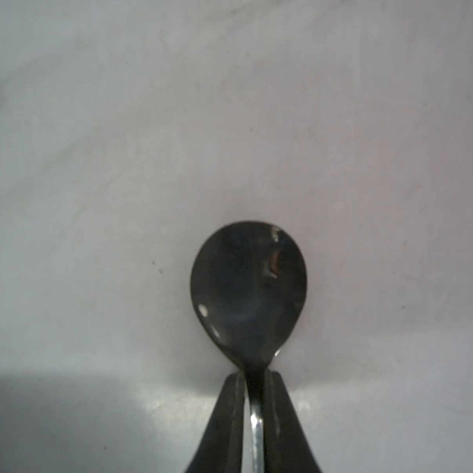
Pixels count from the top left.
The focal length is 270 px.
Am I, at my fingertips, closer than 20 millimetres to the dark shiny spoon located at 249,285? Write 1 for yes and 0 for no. 0
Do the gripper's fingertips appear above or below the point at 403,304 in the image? below
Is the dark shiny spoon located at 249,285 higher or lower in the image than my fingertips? higher
